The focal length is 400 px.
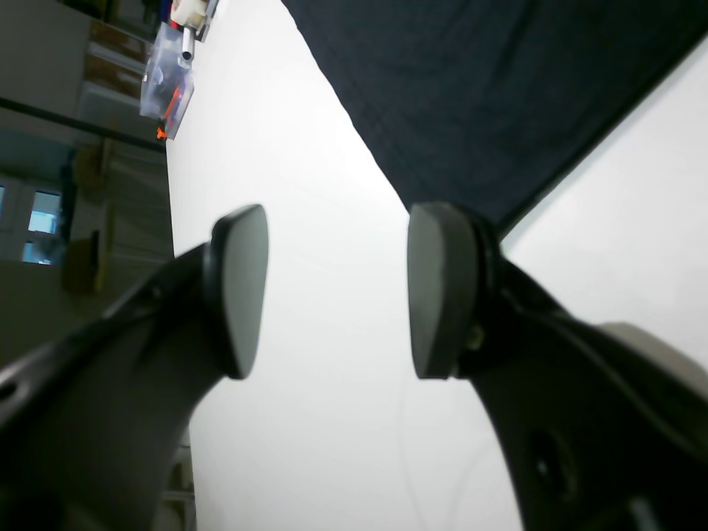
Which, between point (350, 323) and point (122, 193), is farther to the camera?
point (122, 193)

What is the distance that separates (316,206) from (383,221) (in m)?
0.10

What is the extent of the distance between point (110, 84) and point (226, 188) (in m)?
2.73

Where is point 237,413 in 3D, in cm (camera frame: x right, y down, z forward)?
(-14.0, 17.8, 47.7)

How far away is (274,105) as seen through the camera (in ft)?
1.58

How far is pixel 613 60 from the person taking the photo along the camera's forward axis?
176 mm

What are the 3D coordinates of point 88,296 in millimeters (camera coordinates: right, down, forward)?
(-1366, 162, 2035)

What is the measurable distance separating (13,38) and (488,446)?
138.85 inches

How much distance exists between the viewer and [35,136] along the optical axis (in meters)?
2.43

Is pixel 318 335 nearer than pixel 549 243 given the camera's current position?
No

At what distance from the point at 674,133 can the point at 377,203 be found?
183 millimetres

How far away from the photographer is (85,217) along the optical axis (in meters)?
2.39

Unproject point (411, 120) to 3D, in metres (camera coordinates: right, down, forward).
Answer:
(0.040, -0.101, 0.280)

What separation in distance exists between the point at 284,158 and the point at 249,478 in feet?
1.16

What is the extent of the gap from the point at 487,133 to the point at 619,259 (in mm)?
100

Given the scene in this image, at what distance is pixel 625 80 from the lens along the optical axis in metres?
0.17

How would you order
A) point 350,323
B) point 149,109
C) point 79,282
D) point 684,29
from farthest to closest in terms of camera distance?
point 79,282 → point 149,109 → point 350,323 → point 684,29

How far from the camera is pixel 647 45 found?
0.17 m

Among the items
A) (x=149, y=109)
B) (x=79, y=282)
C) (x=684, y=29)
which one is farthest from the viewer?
(x=79, y=282)

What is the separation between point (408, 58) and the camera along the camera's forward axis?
290mm

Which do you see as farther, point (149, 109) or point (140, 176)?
point (140, 176)

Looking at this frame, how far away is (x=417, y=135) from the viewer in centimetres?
27.2

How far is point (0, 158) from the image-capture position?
2471mm
